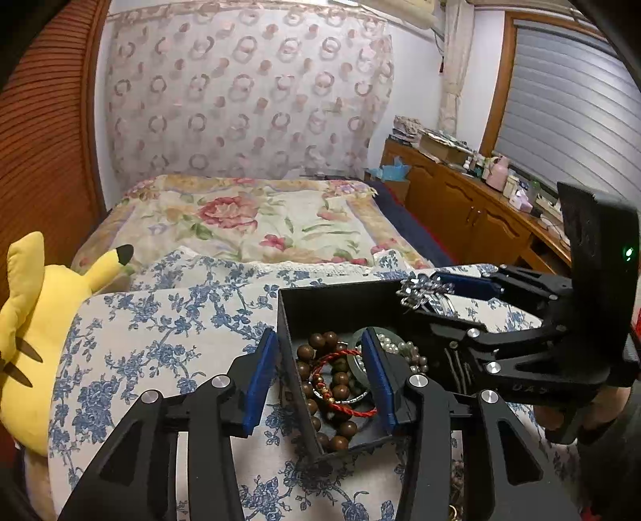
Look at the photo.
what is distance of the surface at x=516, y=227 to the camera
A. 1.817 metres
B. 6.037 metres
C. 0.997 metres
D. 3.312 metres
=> C.
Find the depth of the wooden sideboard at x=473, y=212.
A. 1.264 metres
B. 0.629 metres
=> A.
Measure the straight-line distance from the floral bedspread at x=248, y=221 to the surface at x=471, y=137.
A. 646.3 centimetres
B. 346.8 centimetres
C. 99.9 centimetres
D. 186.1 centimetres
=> D.
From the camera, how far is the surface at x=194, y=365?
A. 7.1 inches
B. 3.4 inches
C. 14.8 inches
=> A.
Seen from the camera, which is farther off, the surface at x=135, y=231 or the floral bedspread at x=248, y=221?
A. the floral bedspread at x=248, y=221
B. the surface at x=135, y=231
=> A.
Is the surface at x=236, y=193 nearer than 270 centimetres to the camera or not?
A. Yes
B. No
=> A.
